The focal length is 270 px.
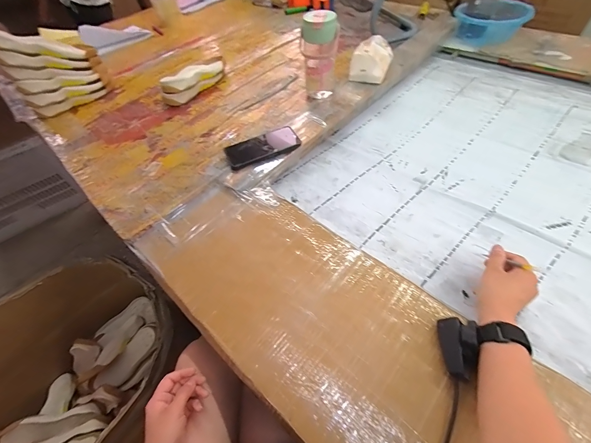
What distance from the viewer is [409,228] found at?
528 millimetres

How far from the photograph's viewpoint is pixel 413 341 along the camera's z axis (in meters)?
0.375

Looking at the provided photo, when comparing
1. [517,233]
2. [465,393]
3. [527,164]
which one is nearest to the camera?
[465,393]

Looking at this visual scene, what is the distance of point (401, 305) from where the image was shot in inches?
16.05

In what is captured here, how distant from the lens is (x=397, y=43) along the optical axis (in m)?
0.892

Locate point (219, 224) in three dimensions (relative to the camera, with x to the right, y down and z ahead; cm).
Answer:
(-14.9, 0.6, 53.3)

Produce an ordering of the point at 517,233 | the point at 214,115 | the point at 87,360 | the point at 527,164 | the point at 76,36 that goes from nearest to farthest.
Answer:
the point at 517,233 < the point at 527,164 < the point at 214,115 < the point at 87,360 < the point at 76,36

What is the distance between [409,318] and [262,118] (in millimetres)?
591

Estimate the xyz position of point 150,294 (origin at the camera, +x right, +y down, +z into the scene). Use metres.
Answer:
(-0.365, 0.184, 0.684)

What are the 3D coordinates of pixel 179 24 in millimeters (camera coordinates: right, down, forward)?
(-529, -897, 1241)

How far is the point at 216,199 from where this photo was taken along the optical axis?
0.565m

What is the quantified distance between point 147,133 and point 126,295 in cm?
61.9

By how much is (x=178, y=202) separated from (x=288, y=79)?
53.3cm

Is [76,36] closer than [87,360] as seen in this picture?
No

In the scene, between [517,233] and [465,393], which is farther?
[517,233]

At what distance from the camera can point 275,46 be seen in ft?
3.301

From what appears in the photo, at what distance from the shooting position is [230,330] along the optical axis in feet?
1.329

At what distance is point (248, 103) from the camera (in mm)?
781

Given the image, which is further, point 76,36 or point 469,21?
point 76,36

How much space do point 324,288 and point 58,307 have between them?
0.869 m

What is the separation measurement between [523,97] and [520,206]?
445mm

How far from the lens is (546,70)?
80.6 cm

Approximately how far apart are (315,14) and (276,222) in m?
0.515
